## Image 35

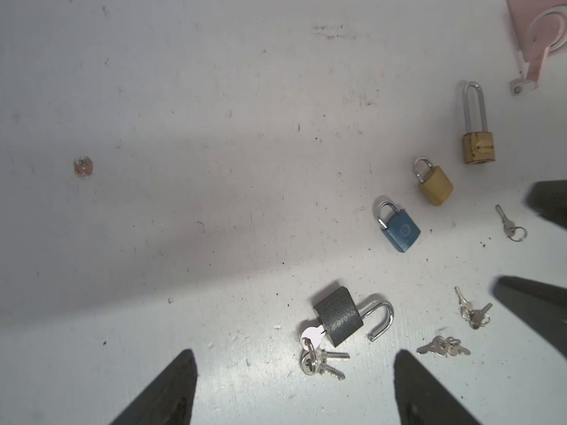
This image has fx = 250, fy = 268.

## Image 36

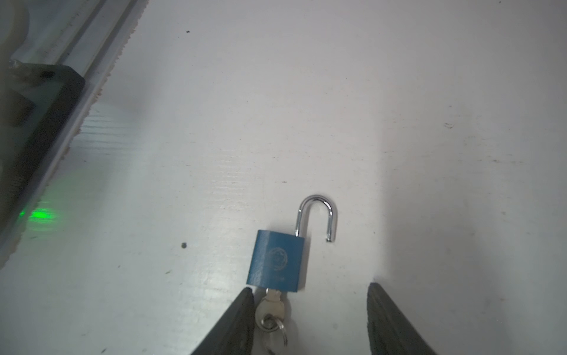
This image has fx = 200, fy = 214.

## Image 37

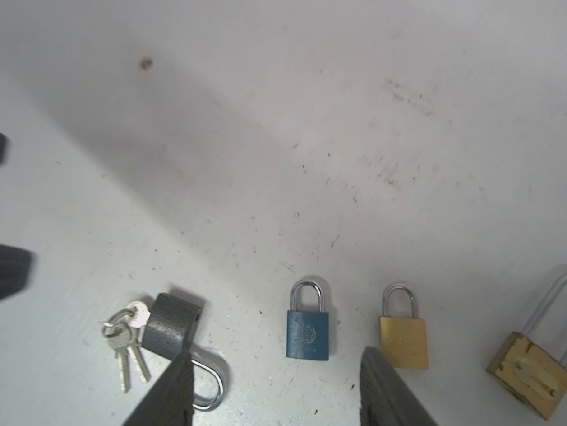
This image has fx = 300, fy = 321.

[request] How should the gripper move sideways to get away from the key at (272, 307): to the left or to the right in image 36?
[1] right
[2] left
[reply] [1]
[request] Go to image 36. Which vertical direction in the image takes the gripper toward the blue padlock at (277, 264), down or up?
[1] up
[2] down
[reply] [1]
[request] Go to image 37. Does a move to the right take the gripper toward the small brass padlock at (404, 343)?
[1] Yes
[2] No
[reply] [1]
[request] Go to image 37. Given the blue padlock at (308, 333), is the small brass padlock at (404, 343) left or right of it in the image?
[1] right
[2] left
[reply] [1]
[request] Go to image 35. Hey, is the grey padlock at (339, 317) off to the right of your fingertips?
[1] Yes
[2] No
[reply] [1]
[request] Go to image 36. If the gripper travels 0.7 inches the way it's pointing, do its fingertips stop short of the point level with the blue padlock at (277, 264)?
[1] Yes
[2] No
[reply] [2]
